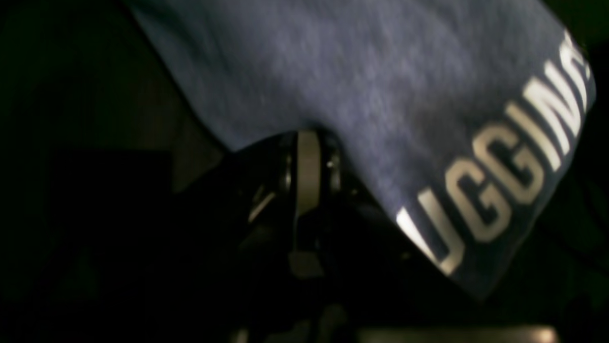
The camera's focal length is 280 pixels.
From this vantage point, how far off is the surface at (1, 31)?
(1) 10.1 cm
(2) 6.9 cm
1

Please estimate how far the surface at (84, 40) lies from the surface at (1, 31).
2.7 cm

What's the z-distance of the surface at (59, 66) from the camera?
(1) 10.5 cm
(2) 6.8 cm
1

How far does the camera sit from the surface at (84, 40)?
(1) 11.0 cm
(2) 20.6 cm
1

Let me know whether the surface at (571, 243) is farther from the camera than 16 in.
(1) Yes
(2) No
2

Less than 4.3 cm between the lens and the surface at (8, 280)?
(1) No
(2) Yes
1

